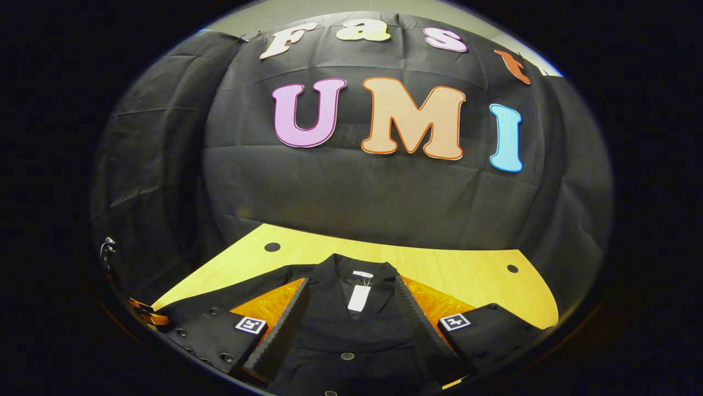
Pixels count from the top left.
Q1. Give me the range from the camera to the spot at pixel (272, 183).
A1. Roughly 69.9 cm.

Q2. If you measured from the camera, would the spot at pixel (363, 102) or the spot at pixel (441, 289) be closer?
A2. I'd say the spot at pixel (441, 289).

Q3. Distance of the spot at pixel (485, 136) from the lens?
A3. It's about 45.4 cm away.

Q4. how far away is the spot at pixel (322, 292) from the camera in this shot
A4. I'd say 39.5 cm.

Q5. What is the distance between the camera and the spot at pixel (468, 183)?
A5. It's about 54.4 cm away.

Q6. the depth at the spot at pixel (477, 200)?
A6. Roughly 55.6 cm.

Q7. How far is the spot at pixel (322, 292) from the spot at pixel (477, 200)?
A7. Around 63.7 cm, point to point.

